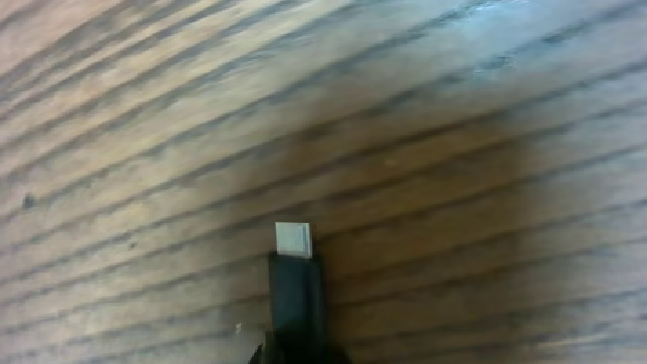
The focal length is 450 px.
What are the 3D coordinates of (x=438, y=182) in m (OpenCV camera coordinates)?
(0.022, 0.000, 0.088)

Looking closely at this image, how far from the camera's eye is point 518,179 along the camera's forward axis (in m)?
0.085

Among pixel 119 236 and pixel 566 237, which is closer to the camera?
pixel 566 237

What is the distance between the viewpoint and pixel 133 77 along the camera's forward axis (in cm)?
9.9

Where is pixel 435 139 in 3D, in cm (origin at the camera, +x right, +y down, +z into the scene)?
(2.2, -0.8, 8.8)

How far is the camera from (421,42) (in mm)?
86

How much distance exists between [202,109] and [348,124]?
0.032m

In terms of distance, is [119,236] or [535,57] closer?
[535,57]

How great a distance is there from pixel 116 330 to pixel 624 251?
113 mm

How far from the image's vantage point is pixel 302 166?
9.4 centimetres

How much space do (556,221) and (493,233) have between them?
0.012 meters

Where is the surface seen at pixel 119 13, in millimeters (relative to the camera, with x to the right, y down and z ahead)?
(-45, -37, 98)

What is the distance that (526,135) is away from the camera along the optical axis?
0.277ft

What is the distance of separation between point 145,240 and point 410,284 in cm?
6.1

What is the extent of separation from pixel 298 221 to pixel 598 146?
58mm

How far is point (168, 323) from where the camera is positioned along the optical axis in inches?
4.13

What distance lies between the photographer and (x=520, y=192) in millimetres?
85

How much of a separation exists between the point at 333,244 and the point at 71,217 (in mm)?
65

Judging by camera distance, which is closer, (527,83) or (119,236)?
(527,83)

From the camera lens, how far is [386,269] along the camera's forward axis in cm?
9.2

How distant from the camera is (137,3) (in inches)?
3.83
